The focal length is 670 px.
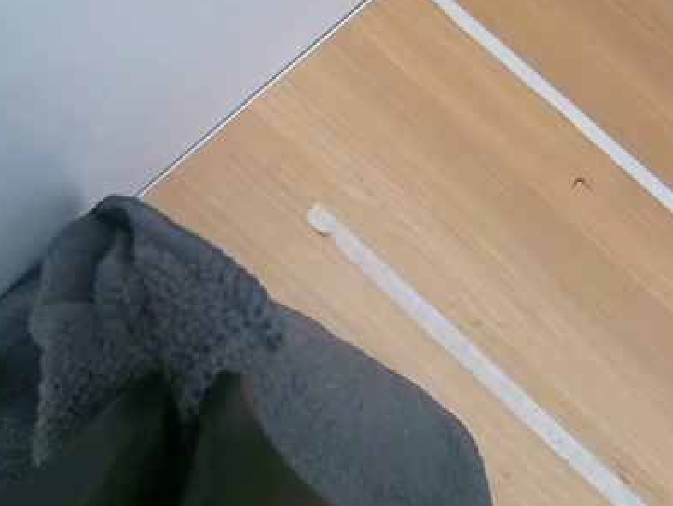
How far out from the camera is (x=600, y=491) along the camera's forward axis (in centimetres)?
32.0

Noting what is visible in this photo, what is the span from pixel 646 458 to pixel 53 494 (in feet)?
1.06

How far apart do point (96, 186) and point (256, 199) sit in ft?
0.28

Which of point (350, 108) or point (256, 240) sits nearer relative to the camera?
point (256, 240)

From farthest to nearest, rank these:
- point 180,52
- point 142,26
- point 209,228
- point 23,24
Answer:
point 209,228, point 180,52, point 142,26, point 23,24

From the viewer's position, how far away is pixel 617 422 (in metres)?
0.34

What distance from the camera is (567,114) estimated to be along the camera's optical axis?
39.3 centimetres

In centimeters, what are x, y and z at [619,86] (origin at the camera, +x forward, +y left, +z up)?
(41.6, -16.9, 10.1)

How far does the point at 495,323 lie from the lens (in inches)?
13.00

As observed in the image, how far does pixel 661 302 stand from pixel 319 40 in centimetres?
22.8

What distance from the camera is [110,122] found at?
20.0cm

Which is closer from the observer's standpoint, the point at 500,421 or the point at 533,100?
the point at 500,421

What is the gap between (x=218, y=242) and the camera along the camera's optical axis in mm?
293

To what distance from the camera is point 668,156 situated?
16.13 inches

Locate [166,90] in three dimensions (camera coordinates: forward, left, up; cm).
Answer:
(21.8, 5.7, 5.5)

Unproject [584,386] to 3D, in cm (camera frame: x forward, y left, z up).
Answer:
(33.6, -11.8, -6.4)

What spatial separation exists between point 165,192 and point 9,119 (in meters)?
0.14

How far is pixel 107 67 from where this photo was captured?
169 mm

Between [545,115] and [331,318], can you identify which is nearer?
[331,318]

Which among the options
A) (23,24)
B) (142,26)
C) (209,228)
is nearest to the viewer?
(23,24)

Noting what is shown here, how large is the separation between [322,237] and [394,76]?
10.6 cm

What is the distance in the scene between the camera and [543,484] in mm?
311

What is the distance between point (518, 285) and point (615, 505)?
0.11 metres
